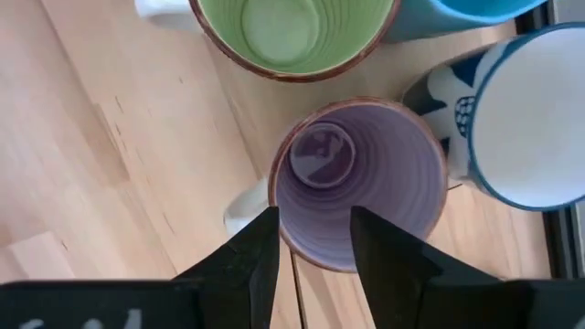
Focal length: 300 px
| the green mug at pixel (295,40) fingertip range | 6.4 in |
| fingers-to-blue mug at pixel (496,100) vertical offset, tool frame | 1.4 in up |
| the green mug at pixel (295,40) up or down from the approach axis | up |
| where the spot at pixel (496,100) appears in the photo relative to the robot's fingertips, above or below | above |
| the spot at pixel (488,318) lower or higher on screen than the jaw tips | lower |
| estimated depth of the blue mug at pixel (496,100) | 5.2 in |
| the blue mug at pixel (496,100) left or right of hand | right |
